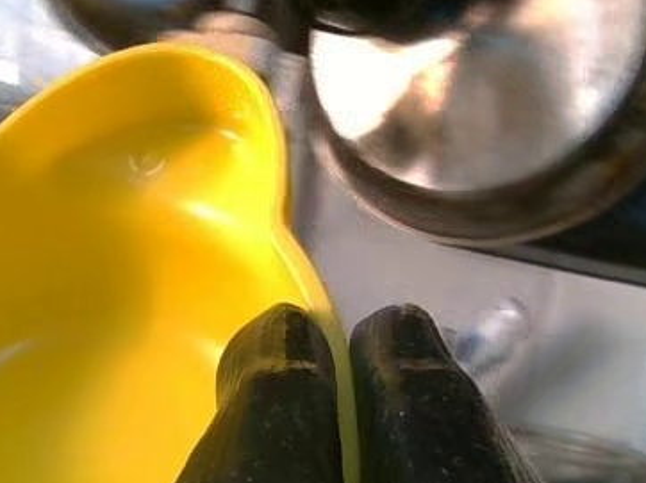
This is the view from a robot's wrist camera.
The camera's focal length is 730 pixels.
Query: Give the depth of pixel (639,43) relative to the camera.
Options: 94.8 cm | 45.0 cm
Result: 45.0 cm
Query: Which one is more distant from the lens: pixel (480,426) or pixel (147,309)?
Options: pixel (147,309) | pixel (480,426)
Result: pixel (147,309)
Query: From the camera, how far is pixel (56,147)?
Options: 13.4 cm | 22.1 cm
Result: 13.4 cm
